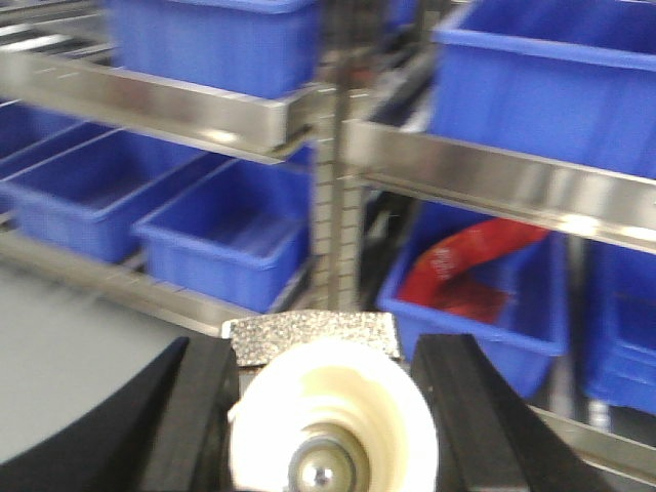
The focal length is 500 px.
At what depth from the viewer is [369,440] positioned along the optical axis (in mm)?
106

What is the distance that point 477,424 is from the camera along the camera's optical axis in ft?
0.28

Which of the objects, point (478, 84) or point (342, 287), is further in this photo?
point (342, 287)

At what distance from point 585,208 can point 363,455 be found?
0.70 meters

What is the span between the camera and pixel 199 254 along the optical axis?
4.046 feet

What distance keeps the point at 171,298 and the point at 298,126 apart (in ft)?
2.24

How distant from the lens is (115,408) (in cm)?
8.7

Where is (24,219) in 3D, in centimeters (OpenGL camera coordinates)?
(-83.1, 0.9, -145.8)

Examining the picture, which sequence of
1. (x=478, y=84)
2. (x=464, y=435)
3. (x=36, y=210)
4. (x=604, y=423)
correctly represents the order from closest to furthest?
(x=464, y=435) < (x=478, y=84) < (x=604, y=423) < (x=36, y=210)

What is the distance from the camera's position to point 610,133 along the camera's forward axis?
65.1 centimetres

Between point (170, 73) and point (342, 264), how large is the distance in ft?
1.54

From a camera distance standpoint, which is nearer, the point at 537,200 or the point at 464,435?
the point at 464,435

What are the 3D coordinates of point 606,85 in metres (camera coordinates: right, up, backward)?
(0.363, 0.171, -0.630)

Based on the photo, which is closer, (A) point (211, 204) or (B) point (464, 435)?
(B) point (464, 435)

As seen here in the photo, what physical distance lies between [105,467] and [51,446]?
0.43 inches

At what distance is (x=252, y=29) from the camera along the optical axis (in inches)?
29.91

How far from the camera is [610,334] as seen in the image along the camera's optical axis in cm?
106.5

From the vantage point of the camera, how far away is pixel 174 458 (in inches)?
3.21

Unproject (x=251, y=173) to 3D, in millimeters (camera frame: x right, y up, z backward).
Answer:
(-190, 149, -1524)

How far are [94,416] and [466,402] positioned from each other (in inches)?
2.51

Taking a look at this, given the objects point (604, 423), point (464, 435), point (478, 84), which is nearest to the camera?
point (464, 435)

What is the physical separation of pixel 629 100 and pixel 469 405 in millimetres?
675

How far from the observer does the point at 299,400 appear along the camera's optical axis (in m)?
0.11
